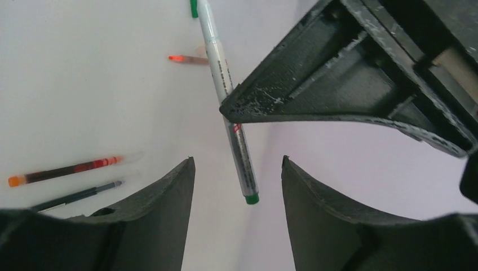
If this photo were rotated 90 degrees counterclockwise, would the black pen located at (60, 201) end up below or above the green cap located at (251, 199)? below
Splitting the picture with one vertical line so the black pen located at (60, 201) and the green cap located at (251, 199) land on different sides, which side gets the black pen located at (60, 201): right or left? left
